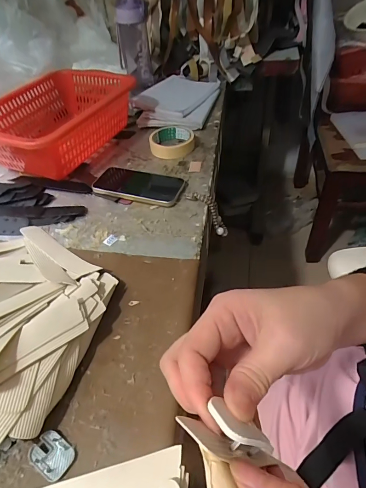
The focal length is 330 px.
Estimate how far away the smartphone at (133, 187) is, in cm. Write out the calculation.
Edges: (96, 179), (180, 194)
True span across the view ≈ 15.4 cm
Apparent span = √((180 - 96)² + (194 - 179)²) = 85 px
Depth = focal length × true span / apparent span = 330 × 15.4 / 85 = 59.8 cm
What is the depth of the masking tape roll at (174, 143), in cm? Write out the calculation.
Edges: (149, 142), (195, 142)
True span across the view ≈ 9.7 cm
Apparent span = 195 - 149 = 46 px
Depth = focal length × true span / apparent span = 330 × 9.7 / 46 = 69.6 cm
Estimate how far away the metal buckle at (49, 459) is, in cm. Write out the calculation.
Edges: (33, 444), (65, 473)
True span across the view ≈ 4.0 cm
Apparent span = √((65 - 33)² + (473 - 444)²) = 43 px
Depth = focal length × true span / apparent span = 330 × 4.0 / 43 = 30.7 cm
